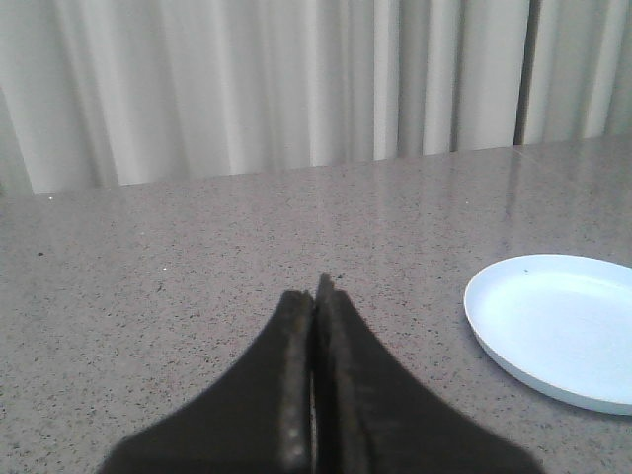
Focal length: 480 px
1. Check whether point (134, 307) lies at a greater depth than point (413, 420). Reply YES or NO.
YES.
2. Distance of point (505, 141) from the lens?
Approx. 33.0 in.
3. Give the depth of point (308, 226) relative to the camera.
Approx. 23.7 in.
